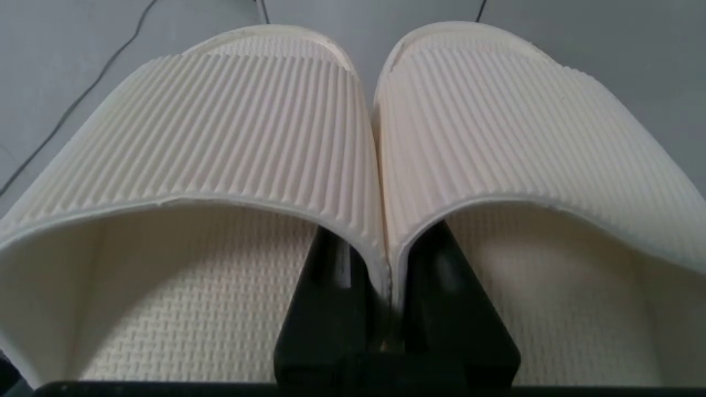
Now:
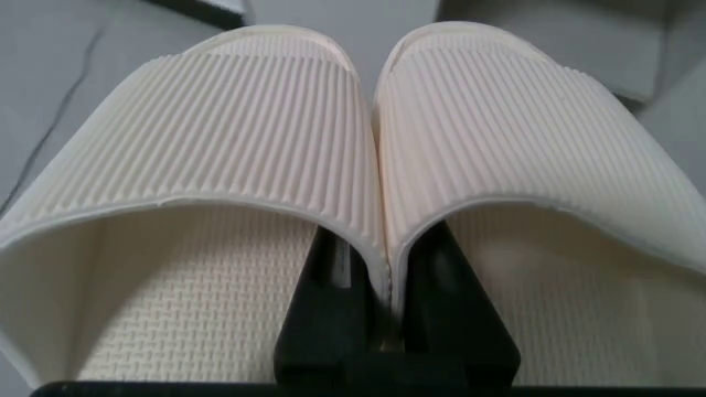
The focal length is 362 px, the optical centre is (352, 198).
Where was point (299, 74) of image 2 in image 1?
moved
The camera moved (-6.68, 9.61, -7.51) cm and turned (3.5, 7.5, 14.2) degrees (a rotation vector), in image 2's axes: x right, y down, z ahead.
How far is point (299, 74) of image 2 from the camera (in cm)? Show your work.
Same point in image 1: it moved, so can't triangulate
Estimated depth ≈ 12.4 cm
